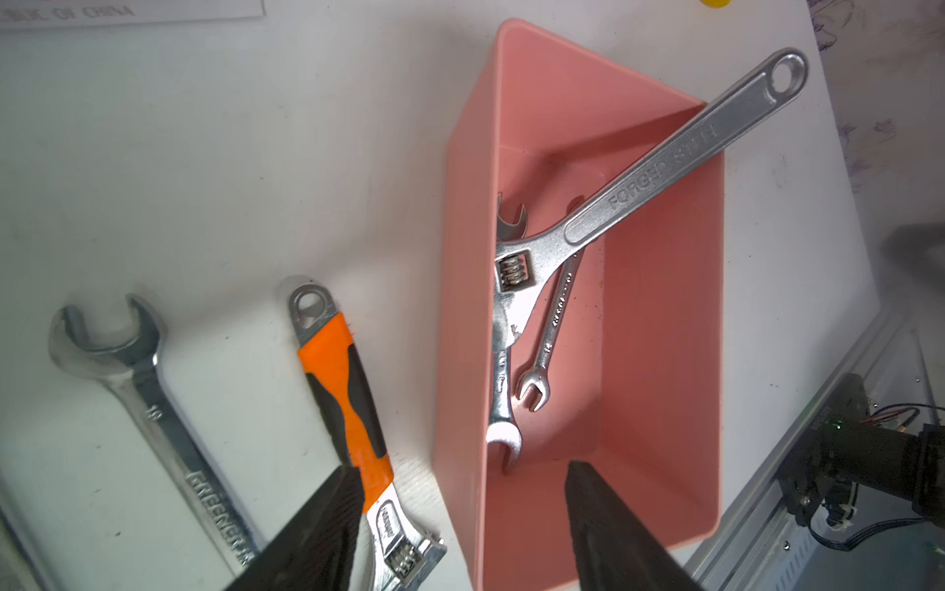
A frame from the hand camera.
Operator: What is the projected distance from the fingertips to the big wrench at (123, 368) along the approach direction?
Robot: 5.7 cm
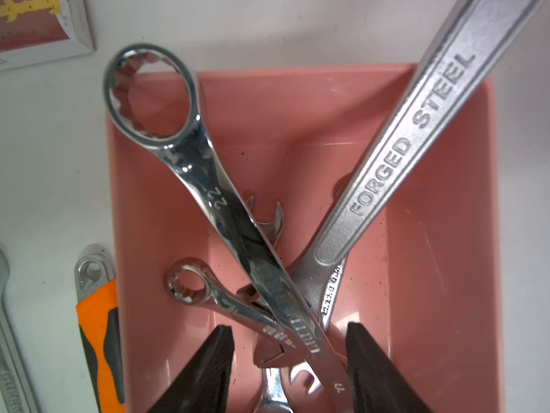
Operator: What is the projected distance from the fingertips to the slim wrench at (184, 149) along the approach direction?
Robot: 2.4 cm
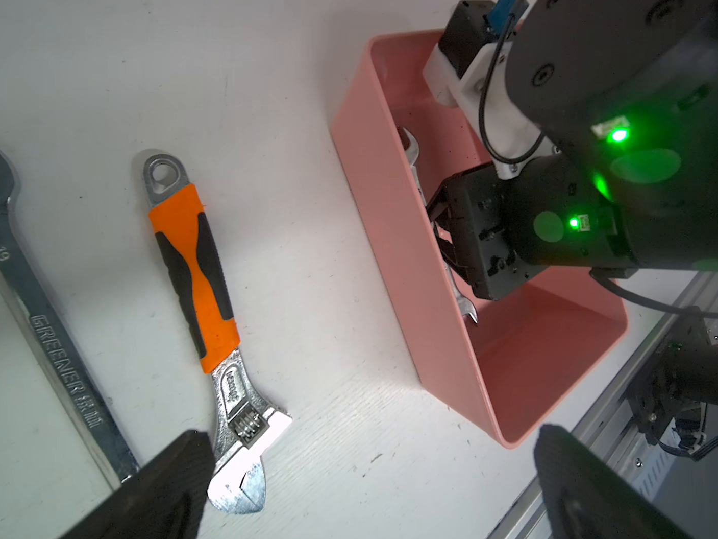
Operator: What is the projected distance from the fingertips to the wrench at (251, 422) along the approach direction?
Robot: 7.6 cm
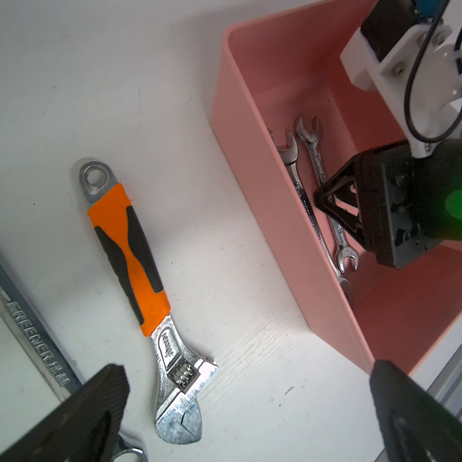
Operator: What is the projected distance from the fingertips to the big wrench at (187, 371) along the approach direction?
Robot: 6.3 cm
